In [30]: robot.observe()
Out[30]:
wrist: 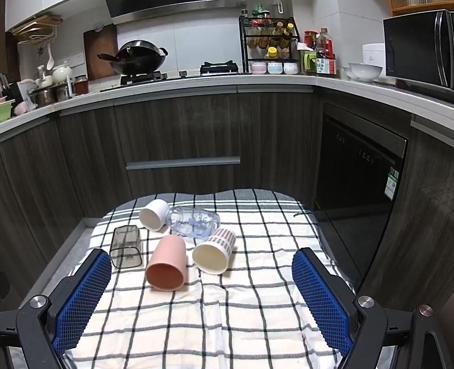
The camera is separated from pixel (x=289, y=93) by 1035 millimetres.
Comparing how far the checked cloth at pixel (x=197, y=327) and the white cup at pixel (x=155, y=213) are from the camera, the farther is the white cup.
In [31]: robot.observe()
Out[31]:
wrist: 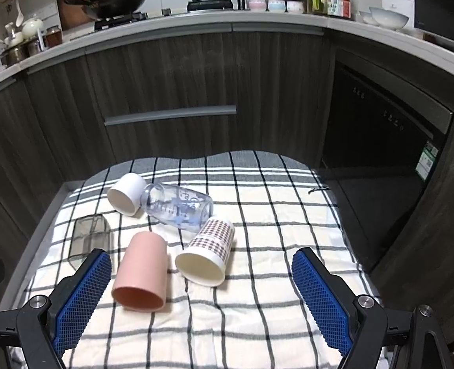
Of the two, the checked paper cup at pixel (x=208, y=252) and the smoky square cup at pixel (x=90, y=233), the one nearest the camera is the checked paper cup.
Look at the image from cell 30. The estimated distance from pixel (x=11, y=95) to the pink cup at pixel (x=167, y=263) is 1614 millimetres.
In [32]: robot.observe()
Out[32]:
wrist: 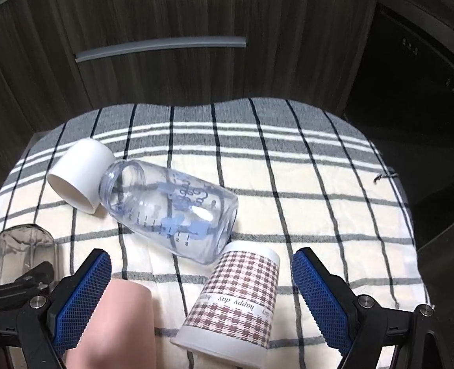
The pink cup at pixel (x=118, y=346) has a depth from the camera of 123 millimetres.
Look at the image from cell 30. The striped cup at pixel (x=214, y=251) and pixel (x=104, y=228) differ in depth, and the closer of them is the striped cup at pixel (x=214, y=251).
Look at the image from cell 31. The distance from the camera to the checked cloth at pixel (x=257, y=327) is 285 millimetres.
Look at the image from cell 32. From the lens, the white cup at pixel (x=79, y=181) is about 203 millimetres away.
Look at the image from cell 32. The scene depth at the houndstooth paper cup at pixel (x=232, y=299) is 150 millimetres.
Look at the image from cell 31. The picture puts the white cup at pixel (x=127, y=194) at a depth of 412 millimetres.
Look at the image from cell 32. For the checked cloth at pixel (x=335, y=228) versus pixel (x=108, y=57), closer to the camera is the checked cloth at pixel (x=335, y=228).
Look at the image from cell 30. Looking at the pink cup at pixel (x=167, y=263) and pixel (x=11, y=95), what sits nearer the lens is the pink cup at pixel (x=167, y=263).
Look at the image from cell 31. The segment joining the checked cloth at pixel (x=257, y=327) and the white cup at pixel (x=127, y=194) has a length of 311 millimetres.
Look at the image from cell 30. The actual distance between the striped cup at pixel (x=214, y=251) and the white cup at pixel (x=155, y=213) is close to 203 millimetres.
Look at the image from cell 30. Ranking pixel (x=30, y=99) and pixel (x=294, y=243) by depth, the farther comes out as pixel (x=30, y=99).
